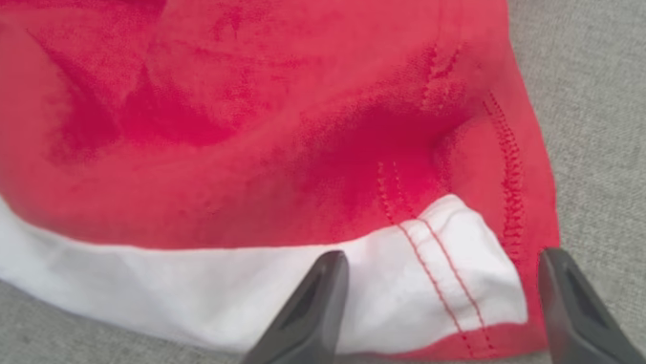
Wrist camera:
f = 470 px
what depth is the spot at 402,294 at
Roughly is fine. Reply in plain English.
10 cm.
What's the range from the camera to the spot at 224,273? Roughly is fine. Reply in plain English.
I'd say 11 cm.
Which is farther from the spot the photo was taken from, the spot at 538,287 or the spot at 639,33? Reply in plain English.
The spot at 639,33 is farther.
